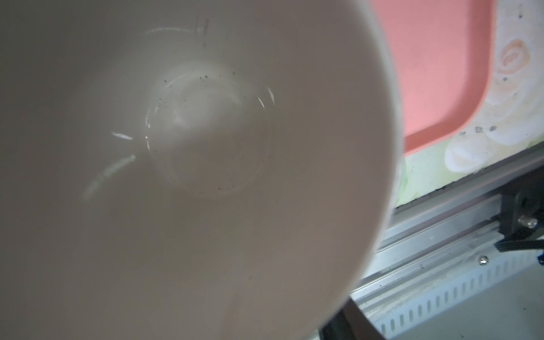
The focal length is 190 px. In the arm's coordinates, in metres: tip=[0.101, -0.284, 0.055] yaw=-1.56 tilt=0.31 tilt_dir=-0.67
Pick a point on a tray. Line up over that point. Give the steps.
Tray: pixel (439, 33)
Spot straight below the gripper: (250, 221)
Gap right in the picture ≈ 0.126 m
Gap up in the picture ≈ 0.121 m
Picture right, in the arm's axes = (cos(yaw), sin(yaw)) = (cos(-1.56), sin(-1.56)) = (0.011, -1.000)
Picture up, in the arm's axes = (-sin(yaw), cos(yaw)) = (1.000, 0.011)
Move = gap right * picture right + gap up * picture up = 0.126 * (0.011, -1.000) + 0.121 * (1.000, 0.011) = (0.122, -0.125) m
Target = tip + move = (0.101, -0.284) + (0.122, -0.125) = (0.223, -0.409) m
Length of the move = sqrt(0.122^2 + (-0.125)^2) = 0.175 m
Lined up already (within 0.02 m)? 0.175 >= 0.02, so no
